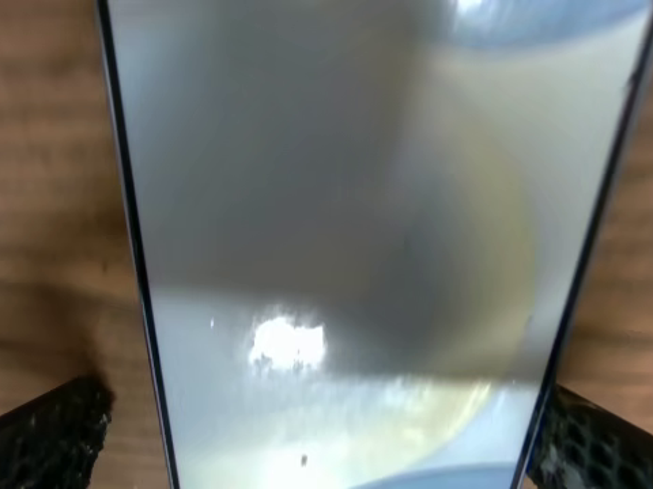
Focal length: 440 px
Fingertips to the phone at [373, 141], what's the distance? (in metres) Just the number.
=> 0.057
